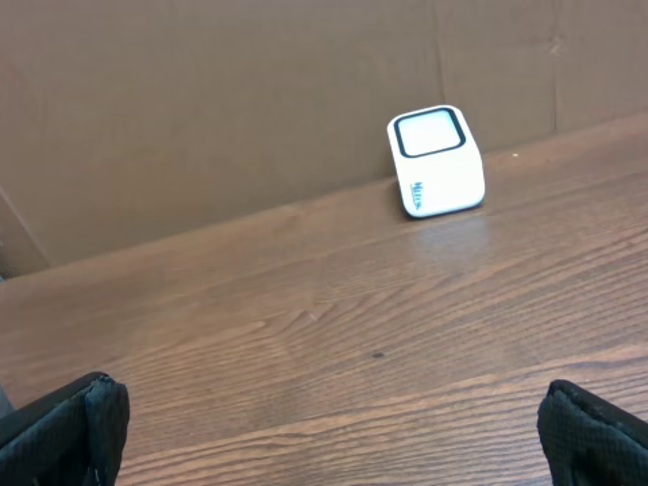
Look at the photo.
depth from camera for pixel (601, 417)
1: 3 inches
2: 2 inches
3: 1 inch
1: 3 inches
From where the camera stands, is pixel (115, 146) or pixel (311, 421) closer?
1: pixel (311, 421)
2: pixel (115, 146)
1: pixel (311, 421)
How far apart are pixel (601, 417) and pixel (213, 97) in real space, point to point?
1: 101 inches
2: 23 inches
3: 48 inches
2: 23 inches
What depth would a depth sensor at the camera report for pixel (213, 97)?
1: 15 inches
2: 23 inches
2: 23 inches
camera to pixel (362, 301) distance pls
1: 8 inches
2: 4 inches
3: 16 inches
3: 16 inches
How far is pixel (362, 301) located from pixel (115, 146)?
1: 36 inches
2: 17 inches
2: 17 inches
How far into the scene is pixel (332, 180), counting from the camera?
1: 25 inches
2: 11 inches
1: 25 inches
